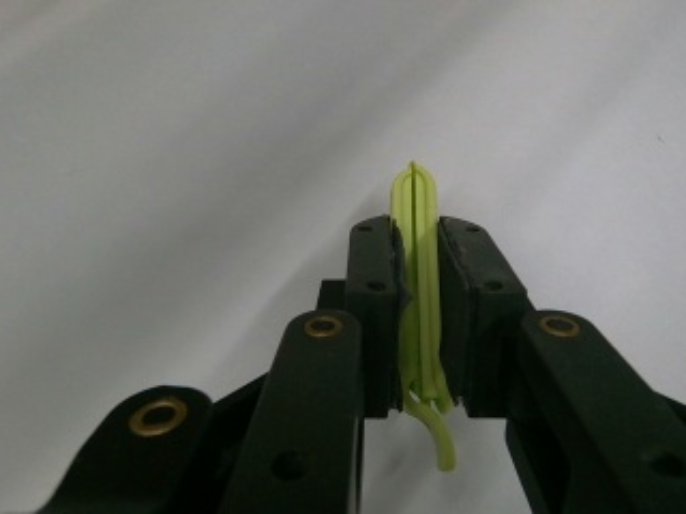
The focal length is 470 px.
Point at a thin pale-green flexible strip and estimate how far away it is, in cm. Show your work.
Pixel: (425, 399)
Edge pixels: (409, 163), (429, 430)
Span in the image = √((429 − 409)² + (430 − 163)²) = 268 px
Physical span ≈ 5.3 cm
Depth = focal length × physical span / span in the image = 470 × 5.3 / 268 = 9.3 cm
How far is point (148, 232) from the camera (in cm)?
12.5
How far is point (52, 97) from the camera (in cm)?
13.5
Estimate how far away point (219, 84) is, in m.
0.140
